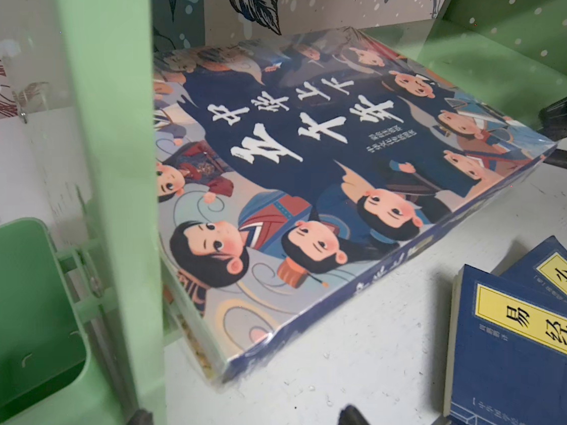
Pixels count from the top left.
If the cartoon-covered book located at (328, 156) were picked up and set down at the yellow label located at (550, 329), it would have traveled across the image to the right.
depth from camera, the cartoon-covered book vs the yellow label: closer
